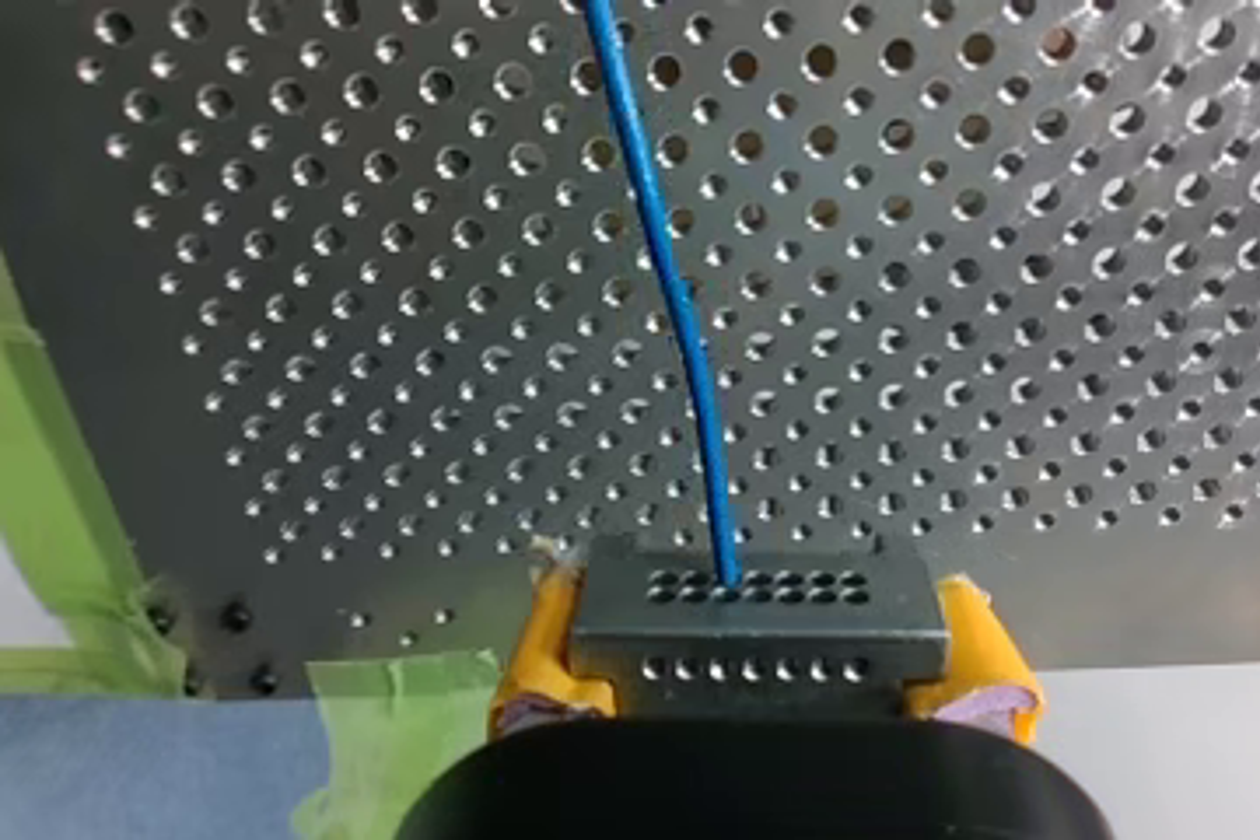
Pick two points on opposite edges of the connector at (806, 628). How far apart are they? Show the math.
Real span: about 4.4 cm
Edge pixels: (576, 622), (943, 633)
Apparent span = sqrt((943 - 576)^2 + (633 - 622)^2) = 367 px
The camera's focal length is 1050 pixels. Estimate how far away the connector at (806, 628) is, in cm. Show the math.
Depth = focal length * real span / apparent span = 1050 * 4.4 / 367 = 12.6 cm
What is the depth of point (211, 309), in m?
0.317
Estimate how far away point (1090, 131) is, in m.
0.281
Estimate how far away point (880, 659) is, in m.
0.125
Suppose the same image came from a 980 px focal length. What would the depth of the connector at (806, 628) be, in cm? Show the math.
Depth = focal length * real span / apparent span = 980 * 4.4 / 367 = 11.7 cm
